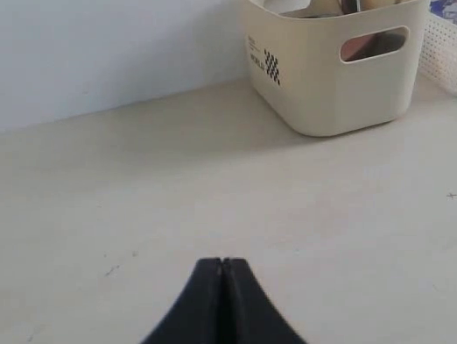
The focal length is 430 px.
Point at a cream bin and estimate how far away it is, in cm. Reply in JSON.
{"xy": [336, 88], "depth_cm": 47.2}
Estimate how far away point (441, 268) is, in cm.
33.7
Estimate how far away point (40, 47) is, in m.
0.60
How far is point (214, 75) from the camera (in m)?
0.69
